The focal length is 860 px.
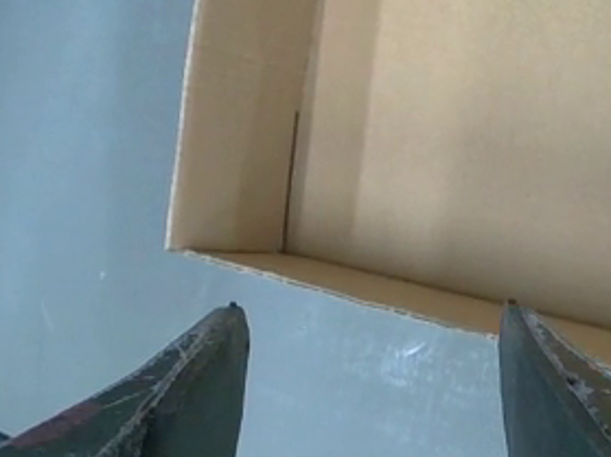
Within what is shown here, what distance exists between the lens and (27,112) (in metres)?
0.48

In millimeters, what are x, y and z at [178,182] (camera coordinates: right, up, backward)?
(-45, 17, -315)

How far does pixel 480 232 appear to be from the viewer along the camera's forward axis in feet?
1.01

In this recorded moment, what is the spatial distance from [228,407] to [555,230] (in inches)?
7.43

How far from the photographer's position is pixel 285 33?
0.34m

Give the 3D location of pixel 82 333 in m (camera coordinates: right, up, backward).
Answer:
(-0.113, -0.053, -0.452)

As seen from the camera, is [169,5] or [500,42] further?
[169,5]

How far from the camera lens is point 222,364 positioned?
0.13 m

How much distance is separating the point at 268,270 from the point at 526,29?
0.12m

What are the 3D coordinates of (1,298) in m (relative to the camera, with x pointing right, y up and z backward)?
(-0.167, -0.039, -0.495)

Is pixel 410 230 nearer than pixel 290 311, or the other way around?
pixel 410 230

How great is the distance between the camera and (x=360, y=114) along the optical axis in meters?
0.34

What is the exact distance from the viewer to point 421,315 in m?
0.27

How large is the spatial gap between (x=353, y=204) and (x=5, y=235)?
237 mm

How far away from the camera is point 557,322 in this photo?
11.27 inches

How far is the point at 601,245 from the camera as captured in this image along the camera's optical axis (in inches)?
11.08

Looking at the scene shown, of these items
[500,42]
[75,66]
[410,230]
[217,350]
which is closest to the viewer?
[217,350]

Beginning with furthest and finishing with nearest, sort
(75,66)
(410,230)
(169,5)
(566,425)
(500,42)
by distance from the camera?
(75,66)
(169,5)
(410,230)
(500,42)
(566,425)

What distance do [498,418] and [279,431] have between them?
105mm

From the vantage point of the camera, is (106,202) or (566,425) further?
(106,202)

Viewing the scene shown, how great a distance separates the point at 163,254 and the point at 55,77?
0.12 m

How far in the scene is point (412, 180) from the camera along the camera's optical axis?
1.074 feet

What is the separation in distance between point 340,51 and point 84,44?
0.536ft
